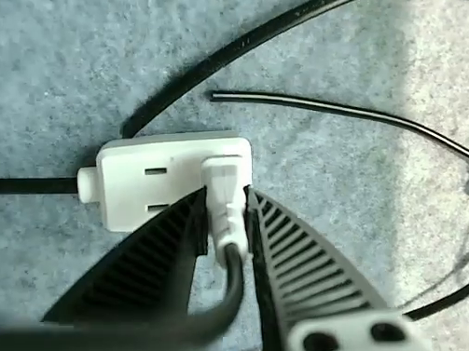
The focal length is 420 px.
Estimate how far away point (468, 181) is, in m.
0.19
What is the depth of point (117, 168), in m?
0.14
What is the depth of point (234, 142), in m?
0.14
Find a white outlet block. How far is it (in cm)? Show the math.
Location: (141, 175)
Opposite edges: (82, 202), (243, 137)
Apparent size = sqrt((243 - 82)**2 + (202 - 137)**2) = 174 px
True size ~ 6.1 cm
Depth = focal length * true size / apparent size = 420 * 6.1 / 174 = 14.7 cm
